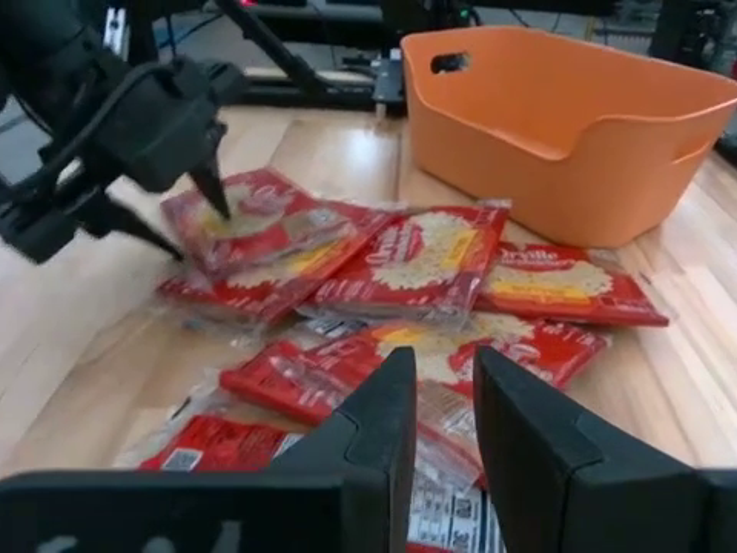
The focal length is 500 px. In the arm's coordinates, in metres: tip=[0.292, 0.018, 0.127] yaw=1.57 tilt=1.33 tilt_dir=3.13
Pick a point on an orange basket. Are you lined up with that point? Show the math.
Orange basket: pixel (601, 166)
Going straight down, the gripper lands: below the picture
Gap right in the picture ≈ 0.135 m
Gap up in the picture ≈ 0.259 m
Picture right, in the arm's axes = (cos(yaw), sin(yaw)) = (cos(1.57), sin(1.57)) = (0.001, 1.000)
Picture up, in the arm's axes = (-sin(yaw), cos(yaw)) = (-1.000, 0.001)
Move = gap right * picture right + gap up * picture up = 0.135 * (0.001, 1.000) + 0.259 * (-1.000, 0.001) = (-0.259, 0.135) m
Goal = tip + move = (0.292, 0.018) + (-0.259, 0.135) = (0.033, 0.153) m
Distance to move = sqrt((-0.259)^2 + 0.135^2) = 0.292 m
Lined up (within 0.02 m)? 0.292 >= 0.02, so no
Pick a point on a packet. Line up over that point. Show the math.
Packet: pixel (284, 221)
Going straight down, the gripper lands: below the picture
Gap right in the picture ≈ -0.096 m
Gap up in the picture ≈ 0.263 m
Picture right, in the arm's axes = (cos(yaw), sin(yaw)) = (cos(1.57), sin(1.57)) = (0.001, 1.000)
Picture up, in the arm's axes = (-sin(yaw), cos(yaw)) = (-1.000, 0.001)
Move = gap right * picture right + gap up * picture up = -0.096 * (0.001, 1.000) + 0.263 * (-1.000, 0.001) = (-0.263, -0.096) m
Goal = tip + move = (0.292, 0.018) + (-0.263, -0.096) = (0.029, -0.078) m
Distance to move = sqrt((-0.263)^2 + (-0.096)^2) = 0.280 m
Already lined up (within 0.02 m)? 0.280 >= 0.02, so no
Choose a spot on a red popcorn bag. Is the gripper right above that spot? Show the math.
Red popcorn bag: pixel (246, 300)
Going straight down, the gripper lands: below the picture
Gap right in the picture ≈ -0.102 m
Gap up in the picture ≈ 0.171 m
Picture right, in the arm's axes = (cos(yaw), sin(yaw)) = (cos(1.57), sin(1.57)) = (0.001, 1.000)
Picture up, in the arm's axes = (-sin(yaw), cos(yaw)) = (-1.000, 0.001)
Move = gap right * picture right + gap up * picture up = -0.102 * (0.001, 1.000) + 0.171 * (-1.000, 0.001) = (-0.171, -0.102) m
Goal = tip + move = (0.292, 0.018) + (-0.171, -0.102) = (0.121, -0.084) m
Distance to move = sqrt((-0.171)^2 + (-0.102)^2) = 0.199 m
Lined up (within 0.02 m)? 0.199 >= 0.02, so no
